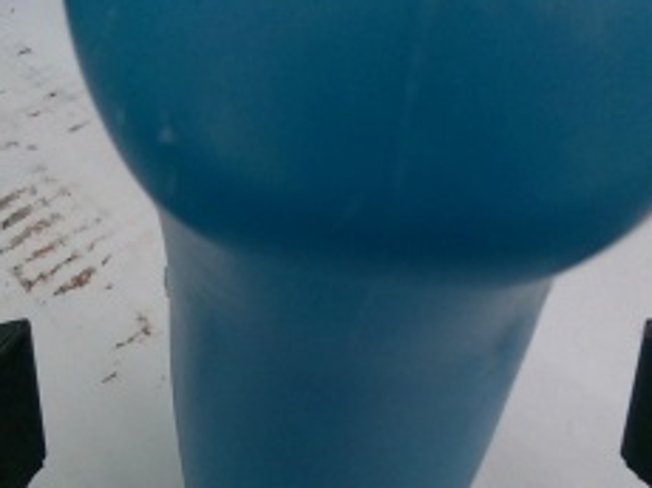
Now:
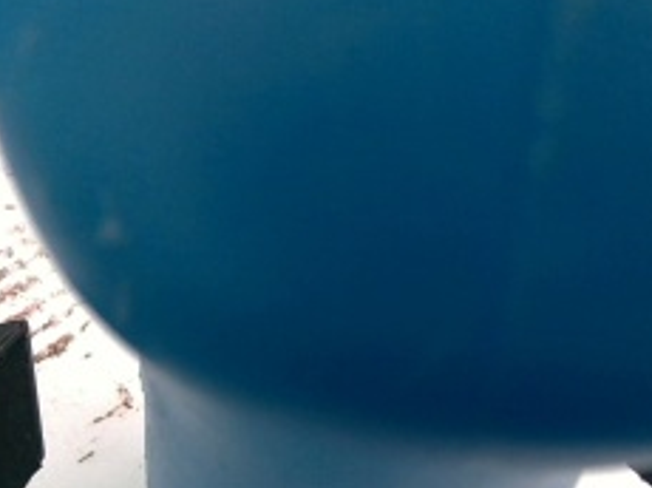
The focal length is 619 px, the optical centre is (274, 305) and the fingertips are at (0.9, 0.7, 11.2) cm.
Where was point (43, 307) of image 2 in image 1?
[66, 242]
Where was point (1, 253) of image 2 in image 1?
[25, 192]
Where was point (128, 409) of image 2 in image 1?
[148, 336]
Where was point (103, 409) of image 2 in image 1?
[124, 336]
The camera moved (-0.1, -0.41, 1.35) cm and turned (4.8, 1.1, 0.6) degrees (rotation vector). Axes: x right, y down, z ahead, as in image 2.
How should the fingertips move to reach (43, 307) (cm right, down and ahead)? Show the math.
Same point in image 1: (66, 242)
Lens distortion: small
Corrected for the turn = (66, 242) rotated by (-4.8, -1.1, -0.6) degrees = (53, 296)
Disparity in y = 296 − 307 = -11 px
Pixels from centre = 296 − 305 = -9 px
Depth = (focal length × move down − pixels from centre × move ahead) ÷ disparity = (619 × (-0.41) − (-9) × 1.35) ÷ (-11) = (-253.79 − (-12.15)) ÷ (-11) = -241.64 ÷ (-11) = 22.0 cm
Right of the camera = (x − centre x) × depth ÷ focal length = (43 − 274) × 22.0 ÷ 619 = -8.2 cm
Down from the camera = (y − centre y) × depth ÷ focal length = (307 − 305) × 22.0 ÷ 619 = 0.1 cm
From the fingertips = (right, down, depth) − fingertips = (-8.2, 0.1, 22.0) − (0.9, 0.7, 11.2) = (-9.1, -0.6, 10.8) cm
If I closed now, would that point be between the fingertips? no
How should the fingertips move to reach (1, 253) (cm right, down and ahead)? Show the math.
Same point in image 1: (25, 192)
Lens distortion: small
Corrected for the turn = (25, 192) rotated by (-4.8, -1.1, -0.6) degrees = (13, 247)
Disparity in x = 13 − 1 = 12 px
Pixels from centre = 13 − 274 = -261 px
Depth = (focal length × move right − pixels from centre × move ahead) ÷ disparity = (619 × (-0.1) − (-261) × 1.35) ÷ 12 = (-61.9 − (-352.35)) ÷ 12 = 290.45 ÷ 12 = 24.2 cm
Right of the camera = (x − centre x) × depth ÷ focal length = (1 − 274) × 24.2 ÷ 619 = -10.7 cm
Down from the camera = (y − centre y) × depth ÷ focal length = (253 − 305) × 24.2 ÷ 619 = -2.0 cm
From the fingertips = (right, down, depth) − fingertips = (-10.7, -2.0, 24.2) − (0.9, 0.7, 11.2) = (-11.6, -2.7, 13.0) cm
If I closed now, would that point be between the fingertips? no
